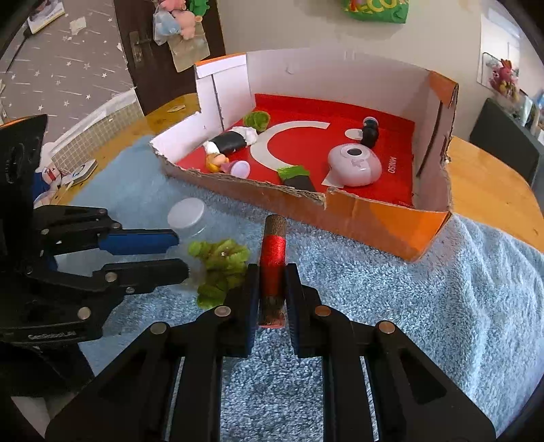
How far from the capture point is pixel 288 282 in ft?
0.325

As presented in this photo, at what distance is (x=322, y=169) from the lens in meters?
0.197

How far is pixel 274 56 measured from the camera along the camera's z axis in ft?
0.800

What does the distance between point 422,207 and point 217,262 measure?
15.6cm

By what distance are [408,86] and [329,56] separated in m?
0.111

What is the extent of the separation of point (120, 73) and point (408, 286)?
4.394 feet

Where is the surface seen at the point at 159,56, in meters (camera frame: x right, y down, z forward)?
(-0.675, -0.977, 0.857)

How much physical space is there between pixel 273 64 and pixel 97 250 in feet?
1.110

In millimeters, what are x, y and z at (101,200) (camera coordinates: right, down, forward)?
(-238, -23, 224)

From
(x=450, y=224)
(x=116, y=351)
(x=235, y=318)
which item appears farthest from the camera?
(x=450, y=224)

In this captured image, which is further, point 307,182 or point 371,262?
point 307,182

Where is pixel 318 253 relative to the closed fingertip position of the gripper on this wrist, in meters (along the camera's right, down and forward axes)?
(0.032, -0.012, 0.011)

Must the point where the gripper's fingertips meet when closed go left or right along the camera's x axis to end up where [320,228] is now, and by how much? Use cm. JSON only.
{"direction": "right", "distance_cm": 3.6}

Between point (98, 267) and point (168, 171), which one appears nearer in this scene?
point (98, 267)

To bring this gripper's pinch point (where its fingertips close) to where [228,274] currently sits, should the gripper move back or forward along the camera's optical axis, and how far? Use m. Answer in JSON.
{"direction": "back", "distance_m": 0.020}

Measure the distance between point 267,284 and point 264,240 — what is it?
30 mm

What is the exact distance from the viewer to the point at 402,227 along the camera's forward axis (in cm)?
10.0

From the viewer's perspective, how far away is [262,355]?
100mm

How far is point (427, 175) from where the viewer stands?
146 millimetres

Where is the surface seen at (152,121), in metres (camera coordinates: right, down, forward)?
(-0.291, -0.236, 0.420)

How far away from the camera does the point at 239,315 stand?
0.254 feet

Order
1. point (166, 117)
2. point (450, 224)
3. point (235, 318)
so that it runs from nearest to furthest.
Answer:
point (235, 318) < point (450, 224) < point (166, 117)

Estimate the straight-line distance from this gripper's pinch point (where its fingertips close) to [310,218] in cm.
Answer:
4.6

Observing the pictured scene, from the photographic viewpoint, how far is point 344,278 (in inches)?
4.93

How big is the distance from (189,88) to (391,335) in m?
1.577

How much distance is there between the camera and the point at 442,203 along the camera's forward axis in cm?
9.6
